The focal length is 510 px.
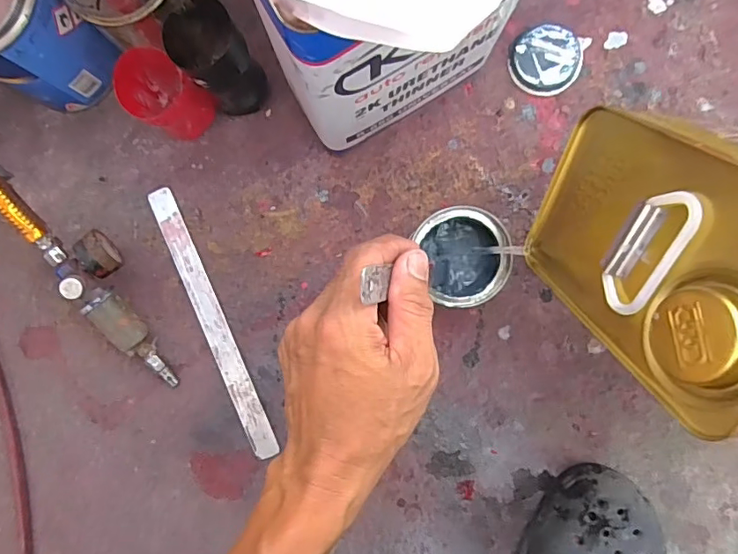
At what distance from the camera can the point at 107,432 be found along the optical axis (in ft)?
1.605

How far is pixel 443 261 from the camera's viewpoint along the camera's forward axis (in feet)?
1.366

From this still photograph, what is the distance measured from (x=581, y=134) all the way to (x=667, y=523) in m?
0.383

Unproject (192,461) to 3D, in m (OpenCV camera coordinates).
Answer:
(-0.180, 0.187, 0.489)

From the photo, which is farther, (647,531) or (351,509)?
(647,531)

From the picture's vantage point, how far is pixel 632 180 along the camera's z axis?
0.921 ft

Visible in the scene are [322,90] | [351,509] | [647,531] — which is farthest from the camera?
[647,531]

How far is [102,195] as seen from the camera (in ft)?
1.598

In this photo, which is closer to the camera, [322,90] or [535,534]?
[322,90]

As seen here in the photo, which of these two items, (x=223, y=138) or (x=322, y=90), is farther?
(x=223, y=138)

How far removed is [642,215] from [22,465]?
58.8cm

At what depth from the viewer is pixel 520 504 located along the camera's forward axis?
48.7cm

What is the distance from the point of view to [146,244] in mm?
488

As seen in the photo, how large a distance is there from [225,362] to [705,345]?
15.17 inches

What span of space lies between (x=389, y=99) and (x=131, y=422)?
1.291 ft

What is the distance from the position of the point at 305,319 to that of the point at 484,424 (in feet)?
0.954

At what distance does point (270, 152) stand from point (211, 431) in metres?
0.281

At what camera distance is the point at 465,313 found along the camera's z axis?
0.489 metres

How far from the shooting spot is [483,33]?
1.239 feet

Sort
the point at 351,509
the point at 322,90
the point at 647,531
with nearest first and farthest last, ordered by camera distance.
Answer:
the point at 351,509, the point at 322,90, the point at 647,531

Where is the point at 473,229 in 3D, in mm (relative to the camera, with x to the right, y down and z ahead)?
(80, -37, 416)

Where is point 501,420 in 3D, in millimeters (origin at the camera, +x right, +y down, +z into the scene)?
(121, 136, 491)

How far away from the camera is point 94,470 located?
0.489 meters
